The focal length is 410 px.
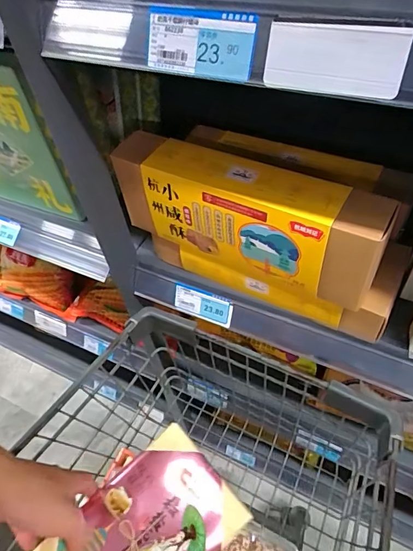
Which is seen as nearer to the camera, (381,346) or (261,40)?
(261,40)

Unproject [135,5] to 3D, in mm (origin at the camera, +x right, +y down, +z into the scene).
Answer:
(-49, -188, 283)

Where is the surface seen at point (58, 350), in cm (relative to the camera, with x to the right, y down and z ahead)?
(-47.1, 23.8, 129.3)

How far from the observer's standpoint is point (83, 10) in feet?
0.997

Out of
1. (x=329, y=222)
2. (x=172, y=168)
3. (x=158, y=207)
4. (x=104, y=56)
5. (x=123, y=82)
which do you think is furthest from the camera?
(x=123, y=82)

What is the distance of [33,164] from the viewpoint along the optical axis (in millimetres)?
566

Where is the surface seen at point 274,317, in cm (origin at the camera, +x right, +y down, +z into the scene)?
(8.3, 5.1, 49.4)

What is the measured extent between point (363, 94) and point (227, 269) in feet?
0.920

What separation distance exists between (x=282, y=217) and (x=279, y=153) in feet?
0.634

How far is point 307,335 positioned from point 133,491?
262 mm

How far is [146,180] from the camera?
1.432ft

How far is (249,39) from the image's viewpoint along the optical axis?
0.832ft

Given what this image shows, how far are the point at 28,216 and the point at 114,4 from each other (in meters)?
0.421

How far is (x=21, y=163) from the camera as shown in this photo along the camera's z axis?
57.6cm

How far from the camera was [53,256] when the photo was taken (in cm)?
60.4

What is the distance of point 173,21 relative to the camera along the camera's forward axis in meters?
0.269

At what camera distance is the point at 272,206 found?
0.371 meters

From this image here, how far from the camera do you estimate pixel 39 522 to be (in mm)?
332

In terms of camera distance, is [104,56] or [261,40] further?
[104,56]

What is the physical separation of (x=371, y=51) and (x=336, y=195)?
0.149 m

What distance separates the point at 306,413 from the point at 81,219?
46.9cm

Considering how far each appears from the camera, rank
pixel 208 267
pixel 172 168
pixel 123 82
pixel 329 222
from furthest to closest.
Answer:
pixel 123 82 > pixel 208 267 > pixel 172 168 > pixel 329 222

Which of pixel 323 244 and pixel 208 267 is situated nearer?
pixel 323 244
